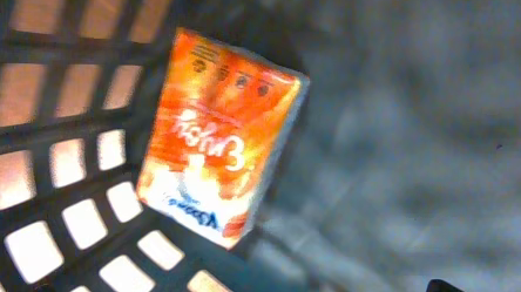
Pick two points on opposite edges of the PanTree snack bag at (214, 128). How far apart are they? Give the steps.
Real span ≈ 7.1 cm
Opposite edges: (177, 220), (246, 50)
Apparent span = √((246 − 177)² + (220 − 50)²) = 183 px
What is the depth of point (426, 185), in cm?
14.7
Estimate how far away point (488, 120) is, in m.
0.13
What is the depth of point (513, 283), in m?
0.15
